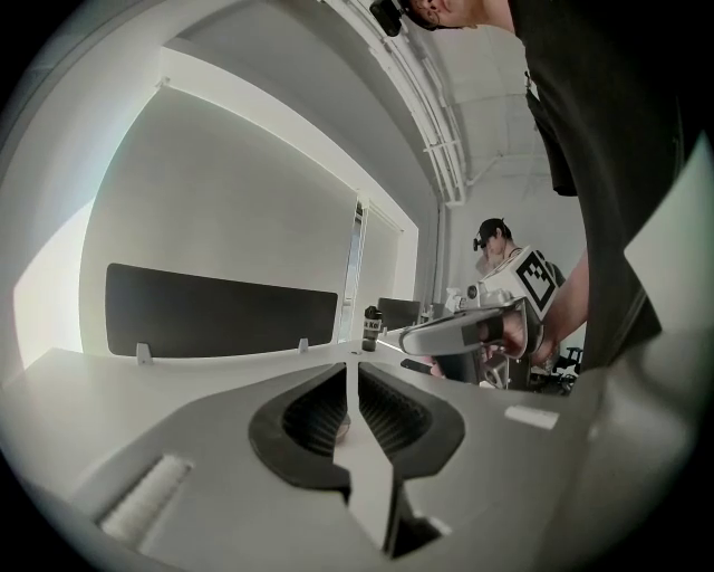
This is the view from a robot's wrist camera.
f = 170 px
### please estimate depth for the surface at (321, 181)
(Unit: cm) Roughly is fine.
92 cm

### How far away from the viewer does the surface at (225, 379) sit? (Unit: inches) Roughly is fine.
14 in

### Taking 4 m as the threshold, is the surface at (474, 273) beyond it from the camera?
no

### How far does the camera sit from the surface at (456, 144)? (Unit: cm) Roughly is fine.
225 cm

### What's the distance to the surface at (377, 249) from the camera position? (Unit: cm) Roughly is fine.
152 cm

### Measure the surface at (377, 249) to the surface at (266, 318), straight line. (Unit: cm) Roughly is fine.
119 cm

